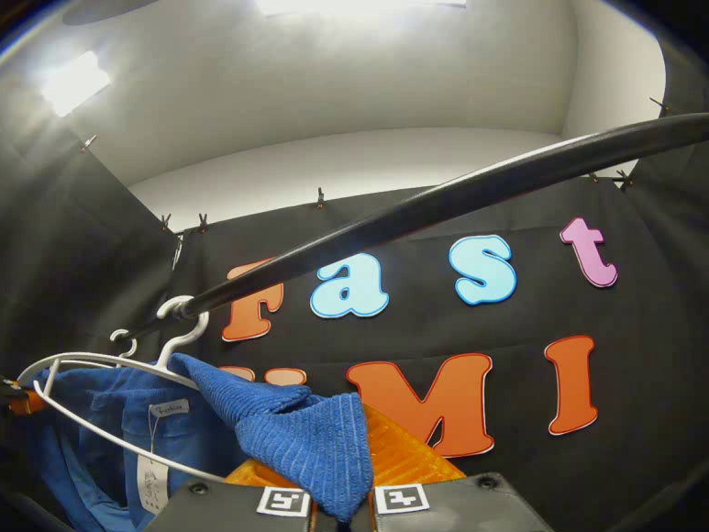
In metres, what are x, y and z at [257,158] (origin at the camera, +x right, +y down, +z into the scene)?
(-0.731, -0.946, 2.029)

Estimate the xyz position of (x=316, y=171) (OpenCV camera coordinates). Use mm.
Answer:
(-243, -711, 1854)

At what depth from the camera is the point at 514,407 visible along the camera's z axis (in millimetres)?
566

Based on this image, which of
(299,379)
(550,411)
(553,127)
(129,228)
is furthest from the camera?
(553,127)

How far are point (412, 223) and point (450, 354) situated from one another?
2.153 ft

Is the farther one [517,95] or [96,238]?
[517,95]

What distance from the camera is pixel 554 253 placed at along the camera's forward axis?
2.615ft

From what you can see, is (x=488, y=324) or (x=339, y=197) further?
(x=339, y=197)

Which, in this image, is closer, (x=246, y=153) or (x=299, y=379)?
(x=299, y=379)

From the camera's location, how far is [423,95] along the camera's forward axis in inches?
71.46

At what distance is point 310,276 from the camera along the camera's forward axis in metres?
0.959

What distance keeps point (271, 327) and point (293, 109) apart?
1.788 meters

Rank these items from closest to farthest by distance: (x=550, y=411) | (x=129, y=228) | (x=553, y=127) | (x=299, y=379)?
(x=550, y=411), (x=299, y=379), (x=129, y=228), (x=553, y=127)

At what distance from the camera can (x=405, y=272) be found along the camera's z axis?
0.889m

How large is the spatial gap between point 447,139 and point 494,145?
0.386 m

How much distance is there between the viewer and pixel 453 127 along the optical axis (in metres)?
2.095

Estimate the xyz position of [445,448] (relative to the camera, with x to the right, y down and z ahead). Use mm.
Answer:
(226, 488, 552)

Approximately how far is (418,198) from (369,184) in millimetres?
1699

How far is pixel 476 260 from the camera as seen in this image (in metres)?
0.857

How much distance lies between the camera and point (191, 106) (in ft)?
5.150

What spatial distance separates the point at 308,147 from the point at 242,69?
884 millimetres

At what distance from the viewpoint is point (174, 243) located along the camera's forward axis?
121.2 cm

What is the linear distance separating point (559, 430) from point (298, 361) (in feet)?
2.489
